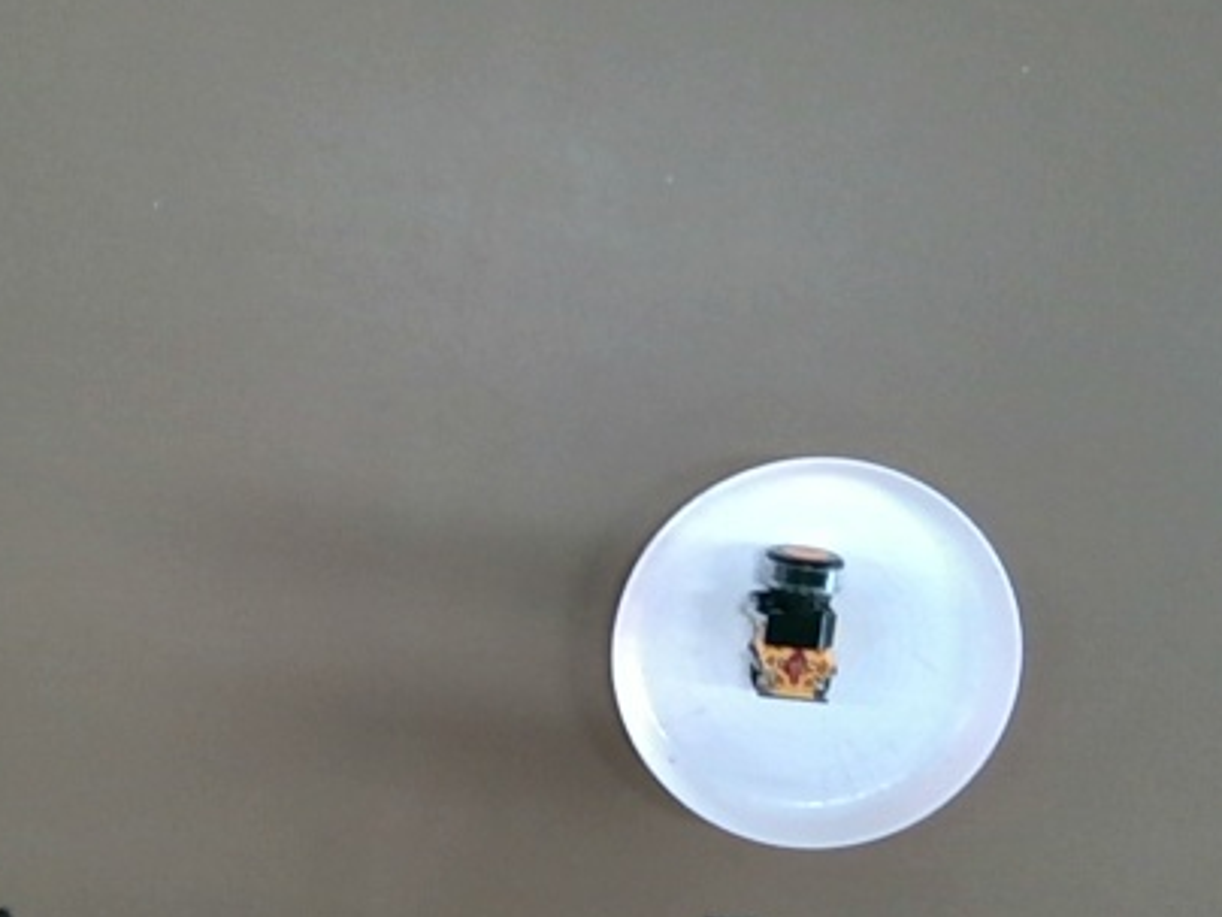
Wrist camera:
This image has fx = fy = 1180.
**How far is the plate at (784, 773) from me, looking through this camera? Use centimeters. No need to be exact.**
Somewhere near 57 cm.

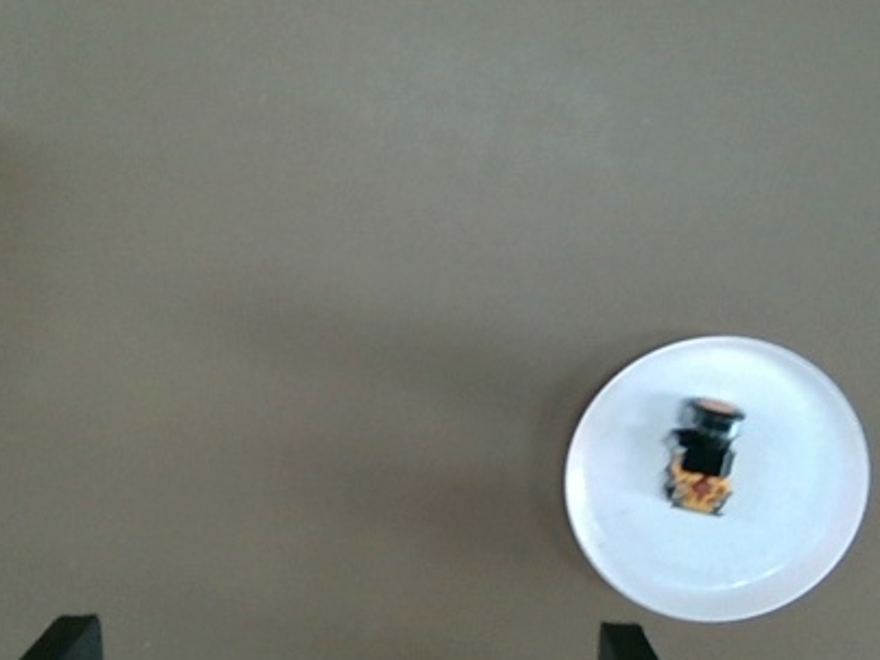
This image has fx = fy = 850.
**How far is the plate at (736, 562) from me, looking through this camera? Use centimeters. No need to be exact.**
Somewhere near 55 cm.

